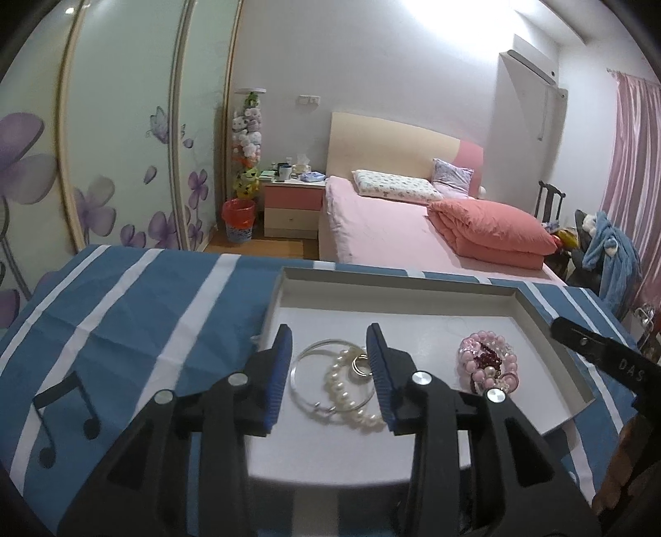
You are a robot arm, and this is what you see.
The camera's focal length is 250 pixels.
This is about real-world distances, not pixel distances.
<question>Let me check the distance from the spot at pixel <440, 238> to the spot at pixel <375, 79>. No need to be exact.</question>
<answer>Roughly 148 centimetres.</answer>
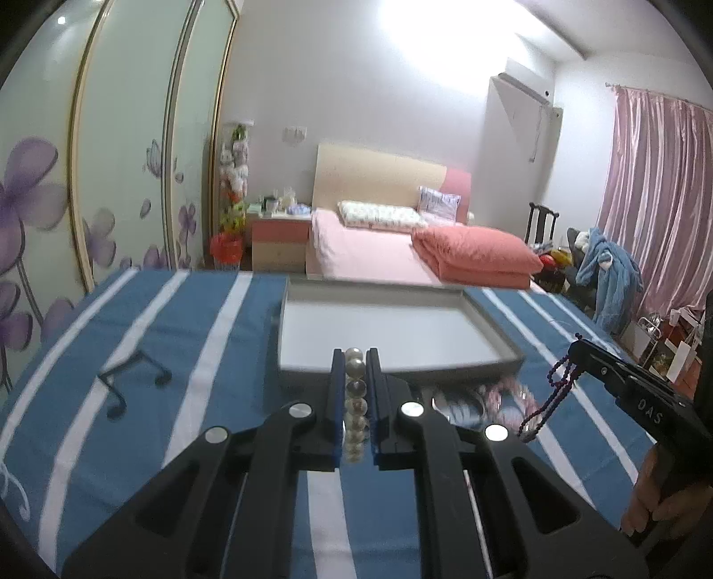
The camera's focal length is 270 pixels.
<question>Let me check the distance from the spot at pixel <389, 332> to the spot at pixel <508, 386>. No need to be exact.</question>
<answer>Roughly 19 centimetres.</answer>
